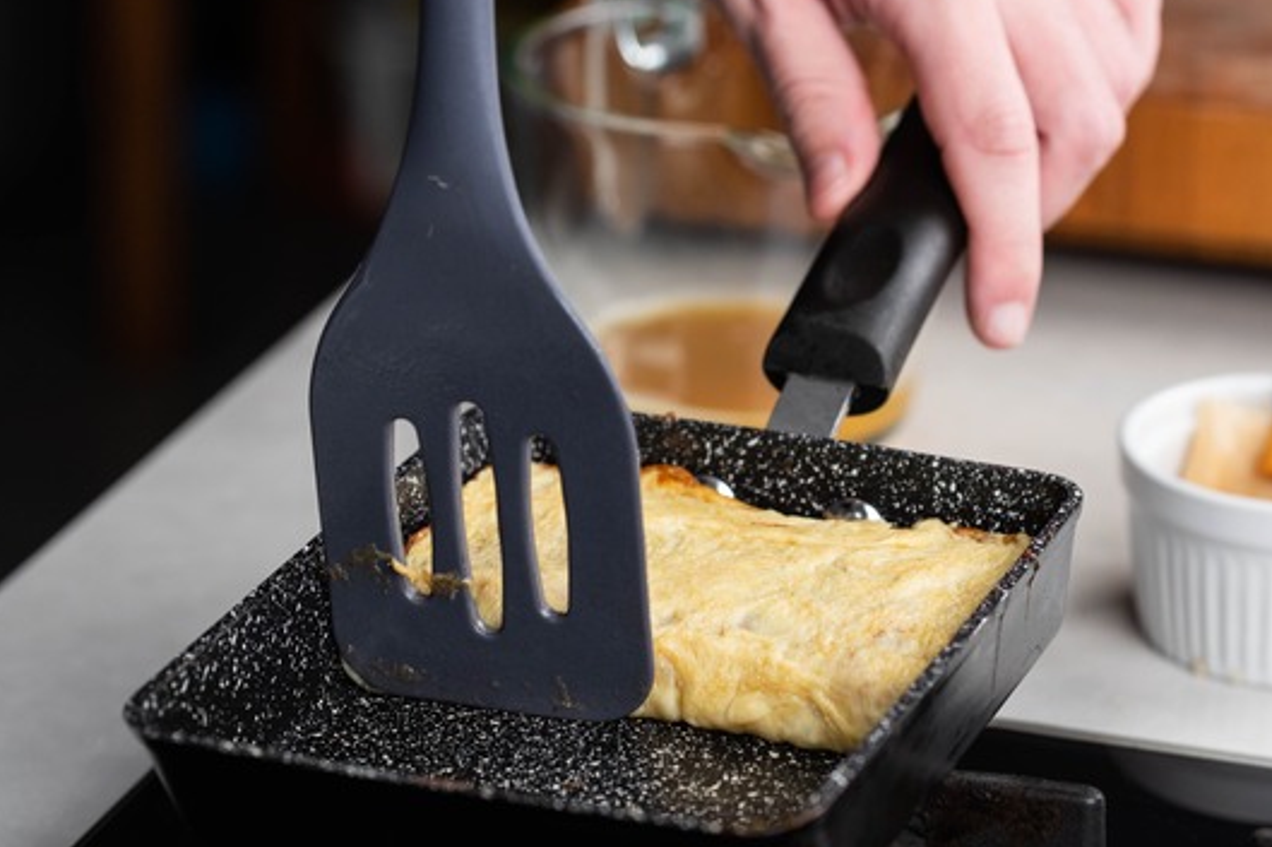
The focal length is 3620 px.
Q: The glass bowl with sauce nearer to the lens than the rolled omelet?
A: No.
Q: From where this photo was taken, how far away is the black speckled pan seen at (602,778)?
A: Roughly 74.6 cm.
Q: What's the distance to the point at (705,90) from the camera position?
A: Roughly 108.2 cm.
Q: I want to know how far the black pan handle seen at (876,273) is from the camera.
A: Roughly 84.5 cm.
Q: Check whether the distance from the camera to the point at (200,545) exceeds 50 cm.
A: Yes.
